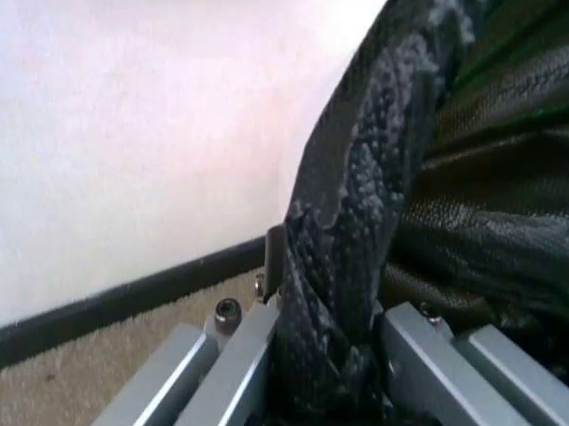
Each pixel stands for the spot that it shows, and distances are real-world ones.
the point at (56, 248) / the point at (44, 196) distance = 0.056 m
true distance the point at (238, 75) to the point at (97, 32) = 0.140 m
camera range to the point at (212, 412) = 0.062 m
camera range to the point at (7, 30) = 0.222 m
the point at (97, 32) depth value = 0.252 m
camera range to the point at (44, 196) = 0.294 m
